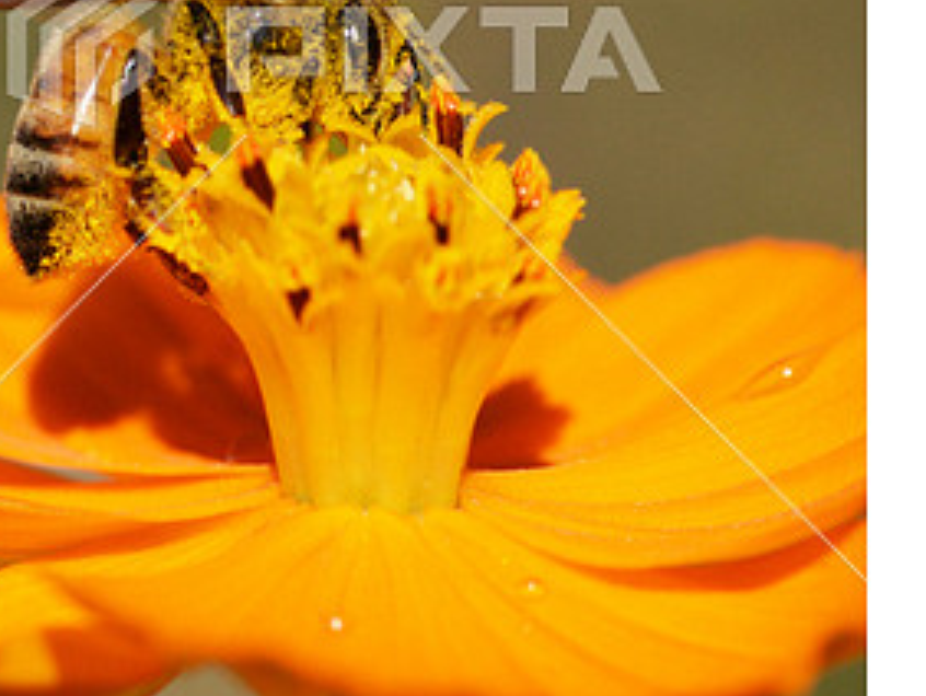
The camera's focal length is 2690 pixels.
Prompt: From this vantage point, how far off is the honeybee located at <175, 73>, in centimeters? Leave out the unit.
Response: 7.2

